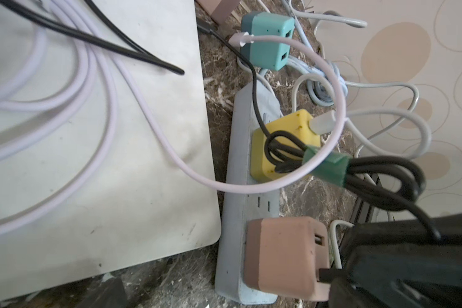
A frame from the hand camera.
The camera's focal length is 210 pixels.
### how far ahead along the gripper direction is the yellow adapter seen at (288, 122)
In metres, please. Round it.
roughly 0.08m

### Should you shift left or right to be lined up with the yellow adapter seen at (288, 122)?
right

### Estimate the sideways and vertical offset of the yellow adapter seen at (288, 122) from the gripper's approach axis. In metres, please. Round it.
right by 0.05m and up by 0.05m

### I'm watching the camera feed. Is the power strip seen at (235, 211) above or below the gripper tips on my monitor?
above

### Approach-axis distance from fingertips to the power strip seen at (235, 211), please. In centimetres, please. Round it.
roughly 7cm

